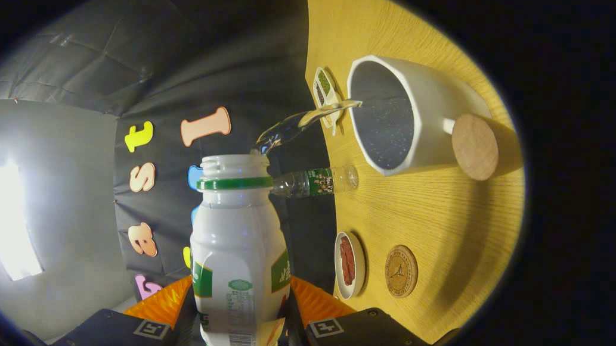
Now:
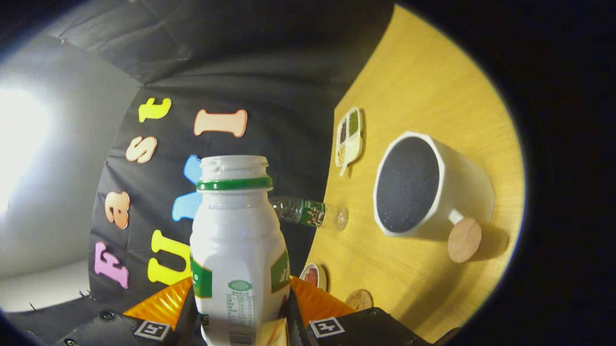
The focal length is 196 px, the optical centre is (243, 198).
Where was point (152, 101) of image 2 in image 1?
[134, 129]
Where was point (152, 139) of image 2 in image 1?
[149, 164]
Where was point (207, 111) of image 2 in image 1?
[188, 120]
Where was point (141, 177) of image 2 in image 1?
[152, 203]
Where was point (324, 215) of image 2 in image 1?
[333, 179]
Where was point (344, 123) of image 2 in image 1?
[317, 86]
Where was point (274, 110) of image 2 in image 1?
[248, 98]
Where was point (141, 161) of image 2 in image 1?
[146, 189]
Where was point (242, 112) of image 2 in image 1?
[221, 109]
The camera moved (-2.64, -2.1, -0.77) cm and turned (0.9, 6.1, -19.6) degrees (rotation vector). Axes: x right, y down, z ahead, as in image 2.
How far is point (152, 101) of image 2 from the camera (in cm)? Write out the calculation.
Match in image 1: (134, 129)
Lens distortion: too large to triangulate
Depth by eye: about 94.6 cm
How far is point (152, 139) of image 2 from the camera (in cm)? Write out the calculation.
Match in image 1: (149, 164)
Lens distortion: too large to triangulate
Depth by eye: about 93.5 cm
